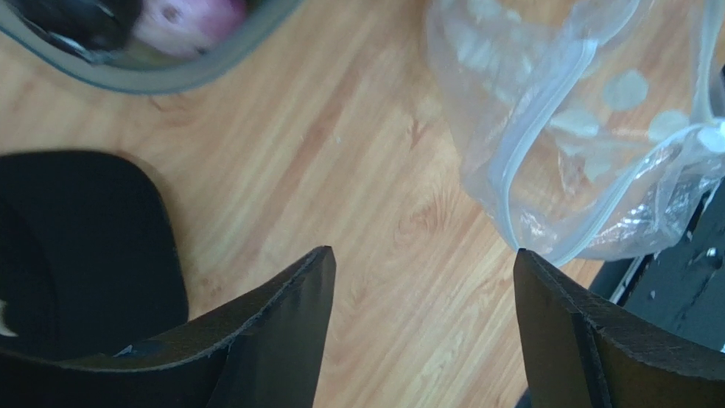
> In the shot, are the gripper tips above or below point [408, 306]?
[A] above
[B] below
A
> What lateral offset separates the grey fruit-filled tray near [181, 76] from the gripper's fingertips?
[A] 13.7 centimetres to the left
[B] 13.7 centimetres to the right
A
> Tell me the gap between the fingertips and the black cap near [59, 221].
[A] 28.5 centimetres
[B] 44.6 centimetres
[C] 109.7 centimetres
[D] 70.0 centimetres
A
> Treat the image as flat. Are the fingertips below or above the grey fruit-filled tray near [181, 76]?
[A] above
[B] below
B
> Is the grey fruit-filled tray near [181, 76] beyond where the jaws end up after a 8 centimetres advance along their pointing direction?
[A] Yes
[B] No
A
